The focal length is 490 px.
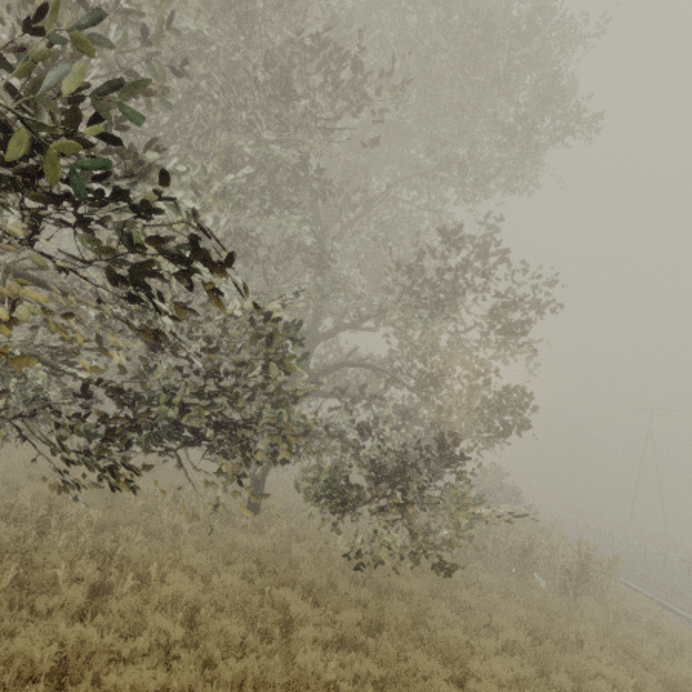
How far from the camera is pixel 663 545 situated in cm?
3075

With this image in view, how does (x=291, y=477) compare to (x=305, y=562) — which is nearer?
(x=305, y=562)

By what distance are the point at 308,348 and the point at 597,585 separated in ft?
41.3

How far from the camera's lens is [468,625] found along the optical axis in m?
9.49

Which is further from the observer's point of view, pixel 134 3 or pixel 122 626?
pixel 122 626

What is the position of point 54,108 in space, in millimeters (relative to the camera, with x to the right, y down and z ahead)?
(-1305, -1062, 2375)

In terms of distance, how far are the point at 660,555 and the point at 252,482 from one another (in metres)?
30.5

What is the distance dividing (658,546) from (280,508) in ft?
100.0

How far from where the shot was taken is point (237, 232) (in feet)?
32.9

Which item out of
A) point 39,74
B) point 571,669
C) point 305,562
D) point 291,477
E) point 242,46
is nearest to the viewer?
point 39,74

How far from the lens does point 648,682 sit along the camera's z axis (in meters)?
8.26

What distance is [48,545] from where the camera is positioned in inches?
345

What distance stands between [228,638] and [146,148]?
242 inches

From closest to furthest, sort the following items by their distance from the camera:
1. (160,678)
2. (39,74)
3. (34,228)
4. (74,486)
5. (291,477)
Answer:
(34,228) → (39,74) → (160,678) → (74,486) → (291,477)

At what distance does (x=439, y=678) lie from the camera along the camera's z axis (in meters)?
6.62

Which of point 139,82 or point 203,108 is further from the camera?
point 203,108

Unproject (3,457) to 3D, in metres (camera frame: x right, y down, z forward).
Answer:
(-9.53, 3.18, 14.21)

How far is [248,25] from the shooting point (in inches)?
354

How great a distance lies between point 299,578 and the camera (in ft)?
30.5

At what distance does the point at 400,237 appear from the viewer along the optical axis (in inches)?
673

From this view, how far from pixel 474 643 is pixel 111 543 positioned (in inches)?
256
